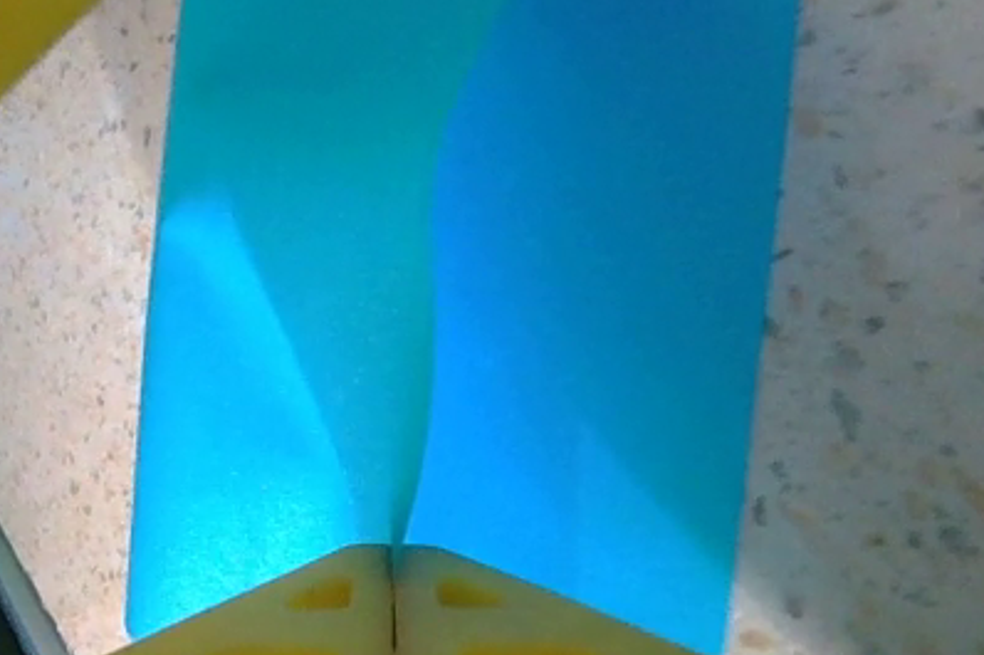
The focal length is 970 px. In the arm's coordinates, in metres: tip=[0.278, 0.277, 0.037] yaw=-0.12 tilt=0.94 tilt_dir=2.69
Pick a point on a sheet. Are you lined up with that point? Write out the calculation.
Sheet: at (577, 179)
Going straight down, the gripper lands at: (580, 516)
Error right in the image ≈ -0.003 m
Error up in the image ≈ 0.038 m
Image right, in the arm's axes = (cos(yaw), sin(yaw)) = (cos(-0.12), sin(-0.12)) = (0.993, -0.120)
Image up, in the arm's axes = (-sin(yaw), cos(yaw)) = (0.120, 0.993)
Move = error right × image right + error up × image up = -0.003 × (0.993, -0.120) + 0.038 × (0.120, 0.993) = (0.002, 0.038) m
Target = tip + move = (0.278, 0.277) + (0.002, 0.038) = (0.280, 0.315) m
Distance to move = √(0.002² + 0.038²) = 0.038 m
Lined up (within 0.02 m)? 0.038 ≥ 0.02, so no
